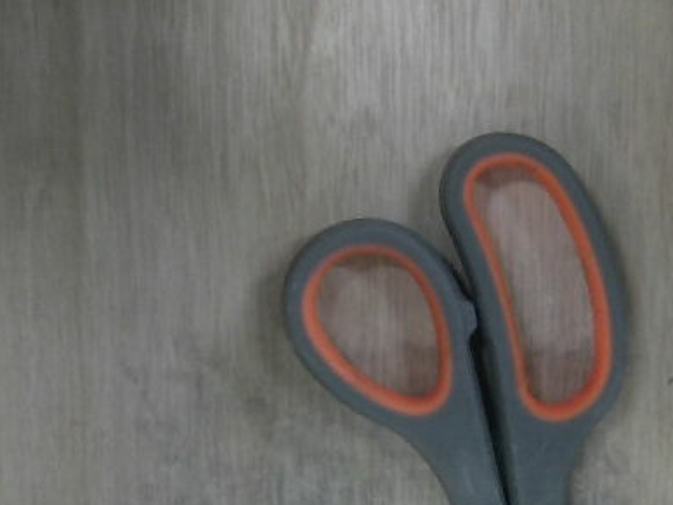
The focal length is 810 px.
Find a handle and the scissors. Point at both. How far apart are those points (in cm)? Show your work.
Handle: at (542, 436), depth ≈ 19.5 cm
Scissors: at (498, 445), depth ≈ 19.6 cm
Offset in the image plane ≈ 1.1 cm
Depth offset = 19.6 − 19.5 = 0.1 cm
Straight-line distance = √(offset in the image plane² + depth offset²) = √(1.1² + 0.1²) = 1.1 cm
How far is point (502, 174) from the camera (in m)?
0.188
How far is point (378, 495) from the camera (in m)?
0.203
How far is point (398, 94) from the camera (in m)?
0.186
